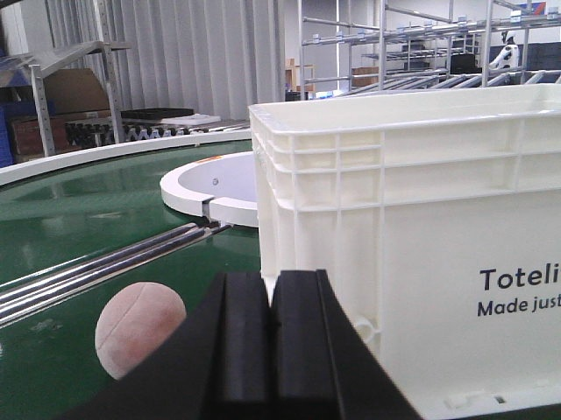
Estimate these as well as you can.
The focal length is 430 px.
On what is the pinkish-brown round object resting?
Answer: On a dark green surface
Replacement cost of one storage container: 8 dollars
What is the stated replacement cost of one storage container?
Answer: 8 dollars
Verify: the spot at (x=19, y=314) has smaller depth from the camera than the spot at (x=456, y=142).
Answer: no
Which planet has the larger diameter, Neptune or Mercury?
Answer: Neptune
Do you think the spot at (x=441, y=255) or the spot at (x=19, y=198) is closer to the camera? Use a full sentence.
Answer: Of the two, the spot at (x=441, y=255) and the spot at (x=19, y=198), the one nearest the camera is the spot at (x=441, y=255).
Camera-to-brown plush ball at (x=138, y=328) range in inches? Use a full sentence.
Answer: The z-distance from the camera to the brown plush ball at (x=138, y=328) is 14.7 inches.
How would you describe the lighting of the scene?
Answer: Bright and fairly even
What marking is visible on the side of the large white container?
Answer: It bears dark printed lettering, of which "Toteli" and "Made just" are visible.
